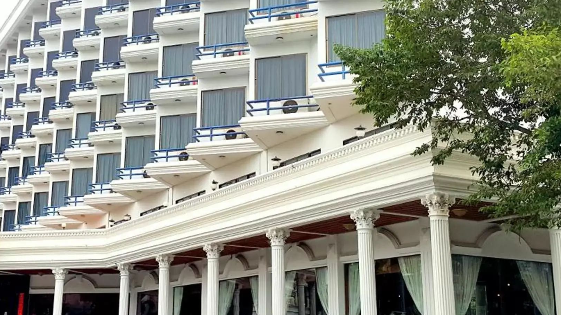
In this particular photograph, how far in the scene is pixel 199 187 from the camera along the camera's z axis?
32.5m

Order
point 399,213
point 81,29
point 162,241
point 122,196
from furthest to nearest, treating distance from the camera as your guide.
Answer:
point 81,29 > point 122,196 > point 162,241 > point 399,213

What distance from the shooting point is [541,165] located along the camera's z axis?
515 inches

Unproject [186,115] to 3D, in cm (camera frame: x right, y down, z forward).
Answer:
(-404, -178, 3341)

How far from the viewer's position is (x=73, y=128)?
47750 millimetres

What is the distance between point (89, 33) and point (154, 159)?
1594 centimetres

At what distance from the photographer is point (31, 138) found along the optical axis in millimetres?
52292

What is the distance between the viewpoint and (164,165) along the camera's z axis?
32345mm

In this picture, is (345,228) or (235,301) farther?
(235,301)

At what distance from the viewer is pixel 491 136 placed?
45.7ft

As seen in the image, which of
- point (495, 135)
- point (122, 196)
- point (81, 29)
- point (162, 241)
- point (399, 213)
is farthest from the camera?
point (81, 29)

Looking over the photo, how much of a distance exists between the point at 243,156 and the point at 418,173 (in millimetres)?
13204

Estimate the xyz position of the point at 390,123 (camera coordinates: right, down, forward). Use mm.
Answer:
(2901, -922, 21116)

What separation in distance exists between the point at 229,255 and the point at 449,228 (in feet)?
35.6

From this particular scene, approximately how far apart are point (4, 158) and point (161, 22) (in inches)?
1051

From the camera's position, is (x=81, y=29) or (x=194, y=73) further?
(x=81, y=29)

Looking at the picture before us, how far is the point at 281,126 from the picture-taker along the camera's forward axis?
2585cm

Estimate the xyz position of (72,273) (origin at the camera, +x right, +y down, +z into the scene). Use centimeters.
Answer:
(-1008, 564, 3789)

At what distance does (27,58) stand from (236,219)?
3935cm

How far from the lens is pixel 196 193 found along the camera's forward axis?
32.7 m

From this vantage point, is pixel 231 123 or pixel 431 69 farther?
pixel 231 123

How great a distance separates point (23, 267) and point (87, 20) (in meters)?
19.3

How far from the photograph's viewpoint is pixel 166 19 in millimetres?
34431
